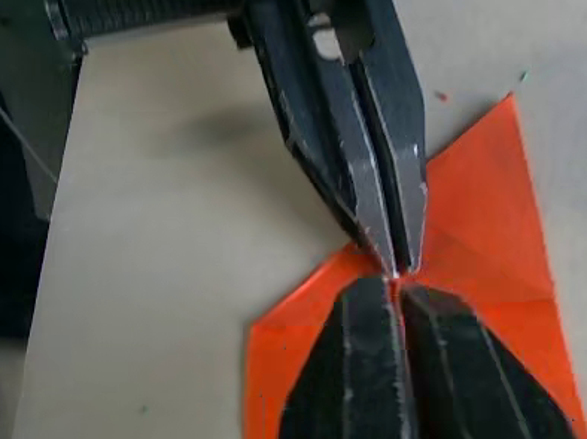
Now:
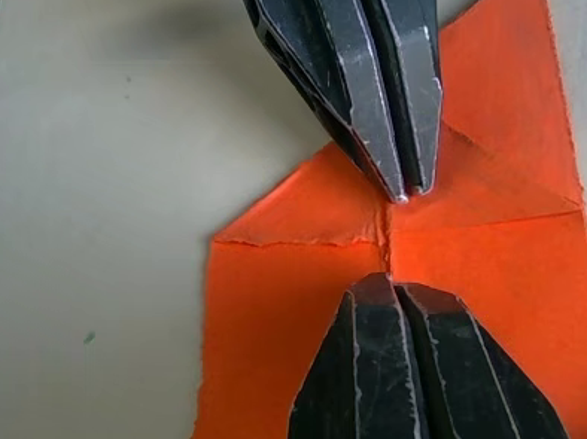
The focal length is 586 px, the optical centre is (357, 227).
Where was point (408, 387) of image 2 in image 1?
on the gripper
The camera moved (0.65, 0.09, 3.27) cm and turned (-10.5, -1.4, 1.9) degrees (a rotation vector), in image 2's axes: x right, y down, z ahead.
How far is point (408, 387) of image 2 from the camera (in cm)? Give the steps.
Same point in image 1: it moves with the camera, so can't triangulate
Depth ≈ 6.6 cm
